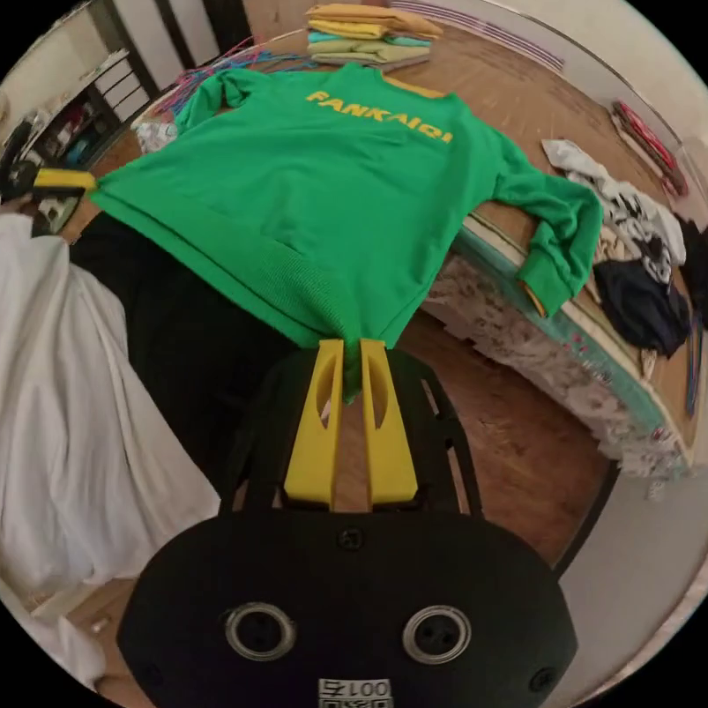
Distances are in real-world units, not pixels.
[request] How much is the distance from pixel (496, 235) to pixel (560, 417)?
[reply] It's about 87.9cm.
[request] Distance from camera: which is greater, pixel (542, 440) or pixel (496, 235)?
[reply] The farther one is pixel (542, 440).
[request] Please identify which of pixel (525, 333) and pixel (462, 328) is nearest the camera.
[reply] Pixel (525, 333) is closer to the camera.
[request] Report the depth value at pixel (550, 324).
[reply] Around 33.0cm.
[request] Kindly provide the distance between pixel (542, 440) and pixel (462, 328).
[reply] roughly 57.0cm
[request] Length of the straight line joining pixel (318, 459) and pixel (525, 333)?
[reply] It comes to 45.4cm.
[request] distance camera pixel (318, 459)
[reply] About 6.8cm from the camera.
